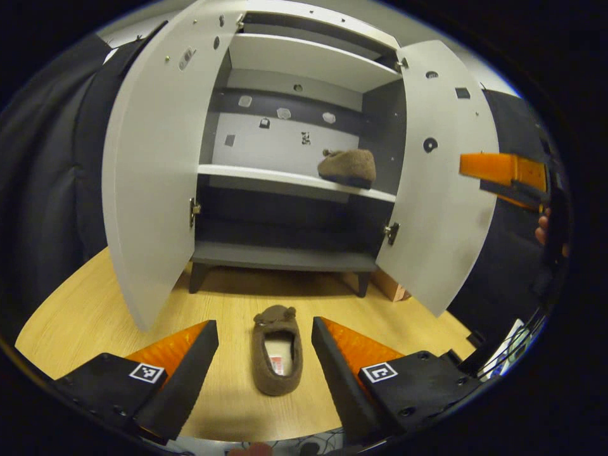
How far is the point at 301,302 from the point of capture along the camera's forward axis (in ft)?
1.650

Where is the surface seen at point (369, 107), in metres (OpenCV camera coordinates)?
(0.283, -0.521, 0.634)

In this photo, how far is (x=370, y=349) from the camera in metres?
0.099

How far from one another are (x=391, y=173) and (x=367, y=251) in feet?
0.918

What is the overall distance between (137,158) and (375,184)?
0.641 metres

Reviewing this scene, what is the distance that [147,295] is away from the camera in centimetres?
18.8

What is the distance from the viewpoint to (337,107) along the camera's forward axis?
26.39 inches

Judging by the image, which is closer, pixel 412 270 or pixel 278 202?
pixel 412 270

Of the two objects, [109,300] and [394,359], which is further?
[109,300]

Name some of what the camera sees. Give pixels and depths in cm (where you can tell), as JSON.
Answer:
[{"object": "shoe cabinet", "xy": [303, 60]}, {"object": "floor", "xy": [229, 372], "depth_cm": 25.1}, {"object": "shelf", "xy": [299, 179], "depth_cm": 42.2}]

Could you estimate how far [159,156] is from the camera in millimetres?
187

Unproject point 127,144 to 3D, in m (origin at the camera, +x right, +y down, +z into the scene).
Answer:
(-0.151, -0.089, 0.114)

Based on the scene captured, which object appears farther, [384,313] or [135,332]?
[384,313]

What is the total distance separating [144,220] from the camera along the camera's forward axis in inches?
6.86

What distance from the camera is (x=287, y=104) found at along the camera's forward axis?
0.626 meters

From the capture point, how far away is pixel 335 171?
1.482 ft

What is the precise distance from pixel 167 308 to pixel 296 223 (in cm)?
54.8

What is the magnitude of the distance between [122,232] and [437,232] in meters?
0.516
